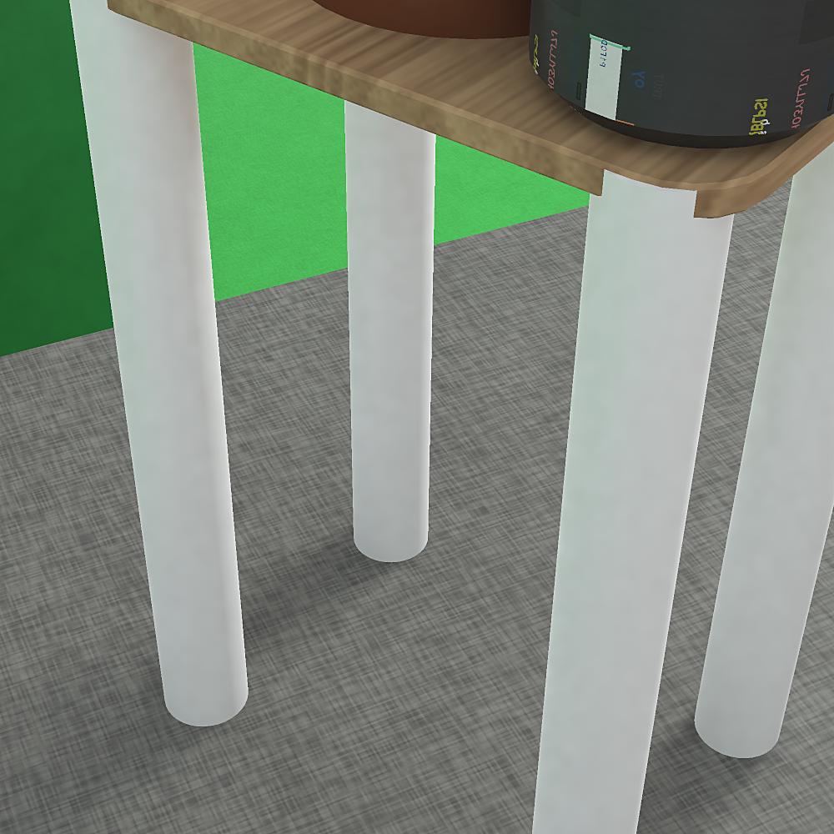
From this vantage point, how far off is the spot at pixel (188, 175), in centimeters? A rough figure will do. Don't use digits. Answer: forty-one centimetres
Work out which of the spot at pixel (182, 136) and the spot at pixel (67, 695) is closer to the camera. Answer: the spot at pixel (182, 136)
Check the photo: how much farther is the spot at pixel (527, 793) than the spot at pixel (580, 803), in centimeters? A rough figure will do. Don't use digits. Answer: ten centimetres
